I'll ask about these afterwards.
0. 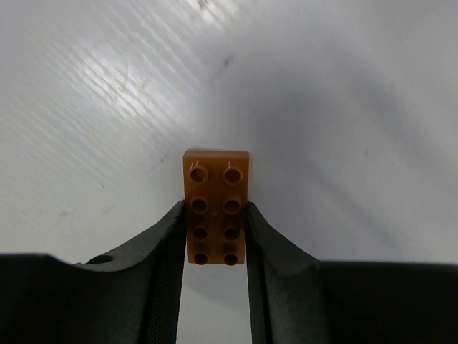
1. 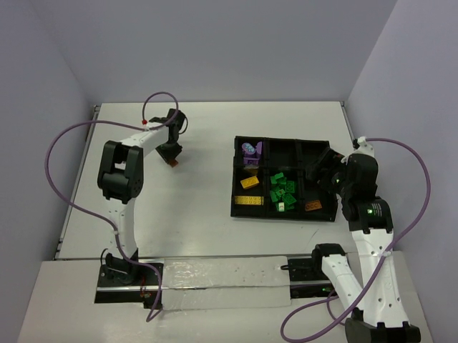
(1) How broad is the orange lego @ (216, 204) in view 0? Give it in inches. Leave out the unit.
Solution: 1.1
